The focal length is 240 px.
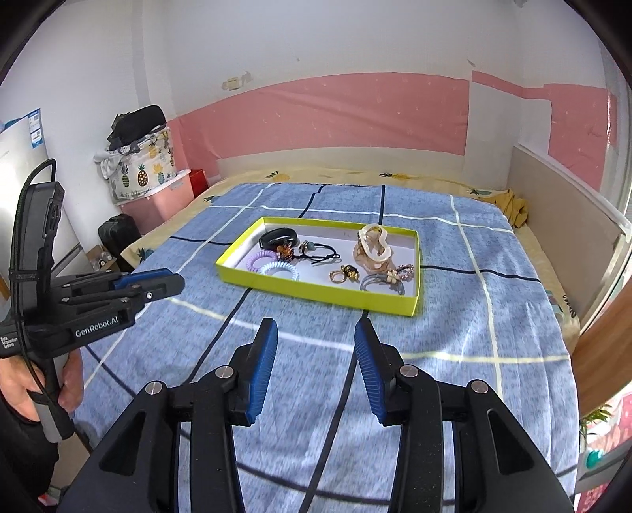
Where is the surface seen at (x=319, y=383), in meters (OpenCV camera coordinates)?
(0.005, 0.116, 0.217)

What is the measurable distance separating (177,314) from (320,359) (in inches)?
8.40

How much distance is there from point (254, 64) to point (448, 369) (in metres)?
1.76

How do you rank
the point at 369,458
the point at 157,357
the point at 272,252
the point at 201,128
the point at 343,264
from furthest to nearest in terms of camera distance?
the point at 201,128, the point at 272,252, the point at 343,264, the point at 157,357, the point at 369,458

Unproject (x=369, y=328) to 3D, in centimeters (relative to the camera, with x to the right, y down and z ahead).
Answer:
(2.5, 2.9, 10.7)

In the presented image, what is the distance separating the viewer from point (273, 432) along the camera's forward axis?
0.585ft

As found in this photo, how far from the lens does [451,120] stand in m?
1.01

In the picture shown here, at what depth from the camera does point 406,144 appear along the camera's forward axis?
1202mm

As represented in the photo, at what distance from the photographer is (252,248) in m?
0.42

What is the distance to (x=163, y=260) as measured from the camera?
421 millimetres

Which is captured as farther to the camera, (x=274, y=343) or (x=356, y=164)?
(x=356, y=164)

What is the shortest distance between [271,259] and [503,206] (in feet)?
3.72

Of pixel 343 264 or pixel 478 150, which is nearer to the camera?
pixel 343 264

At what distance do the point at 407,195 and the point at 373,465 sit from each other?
1.720ft

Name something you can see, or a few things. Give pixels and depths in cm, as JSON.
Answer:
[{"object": "bed", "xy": [493, 315], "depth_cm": 24.6}, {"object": "pink storage box", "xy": [157, 201], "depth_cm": 121.9}, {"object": "lime-green tray", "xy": [316, 294], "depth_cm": 29.5}, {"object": "flower", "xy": [393, 276], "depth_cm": 29.9}]

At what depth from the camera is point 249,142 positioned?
1.51 m

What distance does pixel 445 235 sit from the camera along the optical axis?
40.0 centimetres

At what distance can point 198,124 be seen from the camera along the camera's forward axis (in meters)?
1.52
